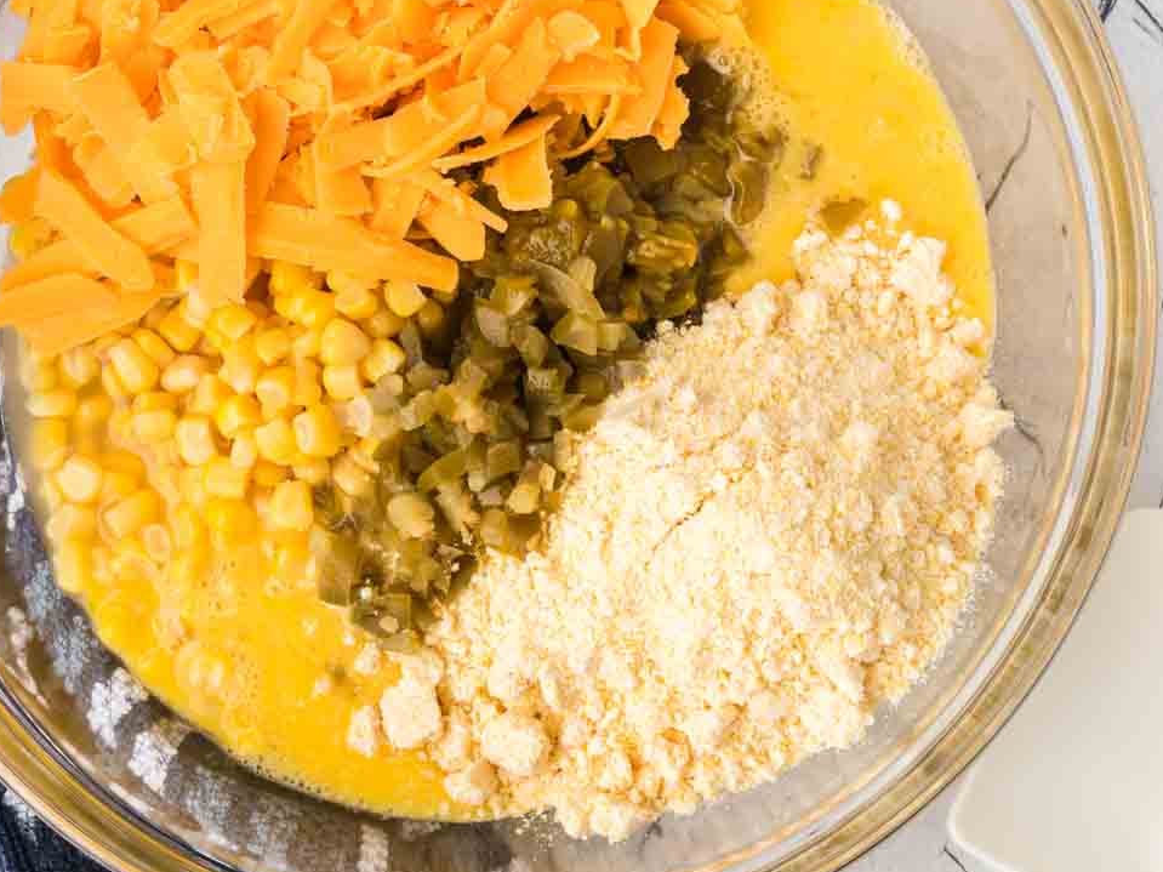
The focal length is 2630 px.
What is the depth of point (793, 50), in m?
0.489
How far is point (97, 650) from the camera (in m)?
0.494
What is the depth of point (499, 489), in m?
0.467
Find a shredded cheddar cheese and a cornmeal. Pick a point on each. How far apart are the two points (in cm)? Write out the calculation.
Shredded cheddar cheese: pixel (364, 35), depth: about 45.5 cm
Cornmeal: pixel (733, 553), depth: about 45.2 cm
Difference in the image plane: about 10.9 cm
Depth difference = 45.5 - 45.2 = 0.3 cm
Distance = sqrt(difference in the image plane^2 + depth difference^2) = sqrt(10.9^2 + 0.3^2) = 10.9 cm
